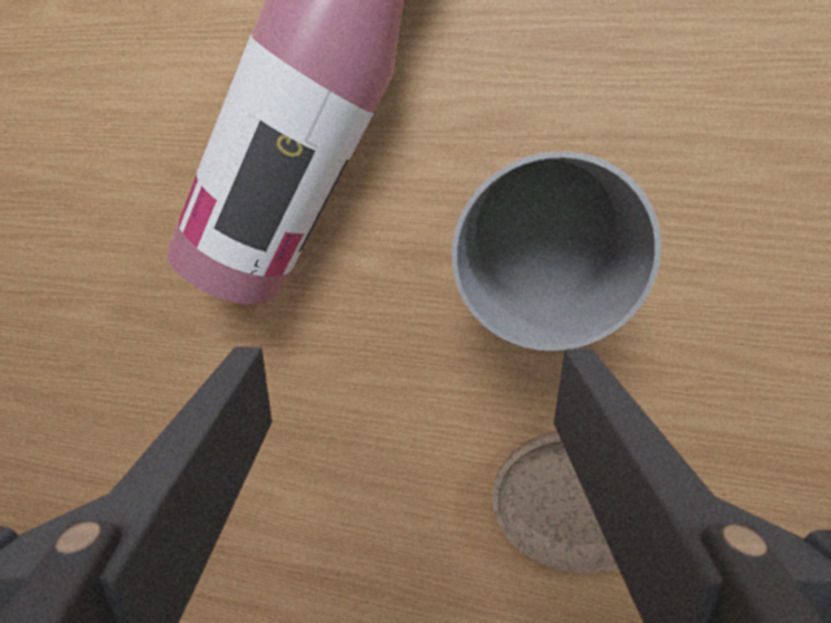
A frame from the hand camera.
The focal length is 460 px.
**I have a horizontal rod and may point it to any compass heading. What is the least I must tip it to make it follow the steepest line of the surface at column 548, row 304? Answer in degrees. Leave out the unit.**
89

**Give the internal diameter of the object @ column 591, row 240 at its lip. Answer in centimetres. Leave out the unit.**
5.6

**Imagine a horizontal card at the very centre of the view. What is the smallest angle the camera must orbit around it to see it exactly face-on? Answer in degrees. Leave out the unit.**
22

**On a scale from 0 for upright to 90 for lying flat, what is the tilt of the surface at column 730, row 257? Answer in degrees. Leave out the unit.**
90

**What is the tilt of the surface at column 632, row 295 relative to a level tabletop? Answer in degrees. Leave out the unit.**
89

